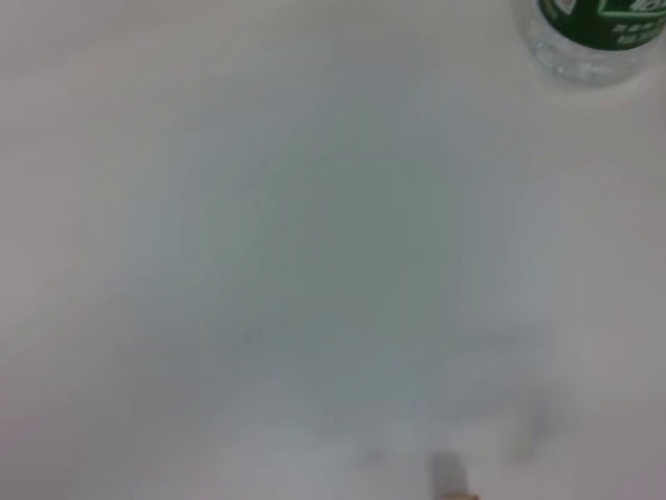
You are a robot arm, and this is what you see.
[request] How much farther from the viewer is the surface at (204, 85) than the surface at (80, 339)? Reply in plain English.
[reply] Close to 4.3 centimetres.
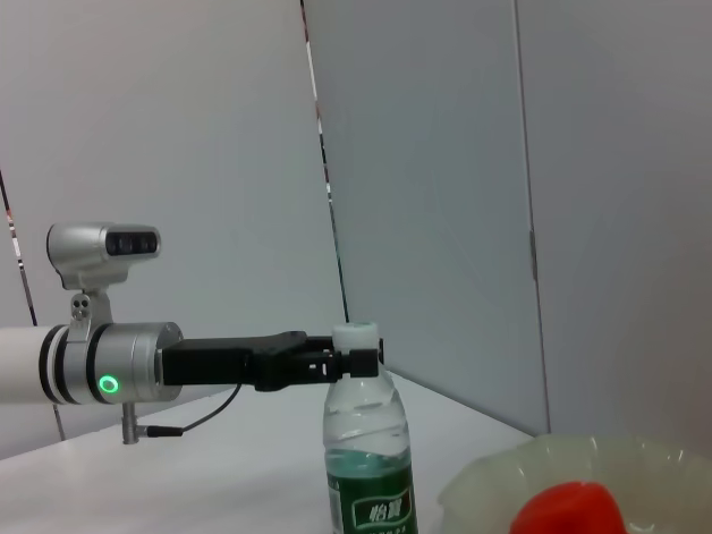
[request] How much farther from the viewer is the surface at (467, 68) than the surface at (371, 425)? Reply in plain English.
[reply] Close to 22.0 centimetres.
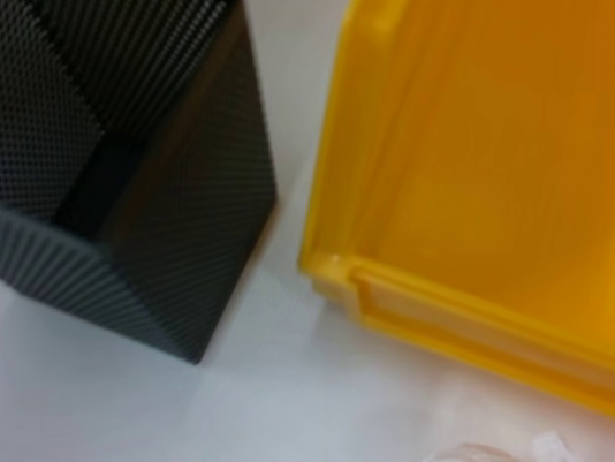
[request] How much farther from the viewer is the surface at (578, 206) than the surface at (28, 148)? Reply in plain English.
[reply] Close to 3.4 centimetres.
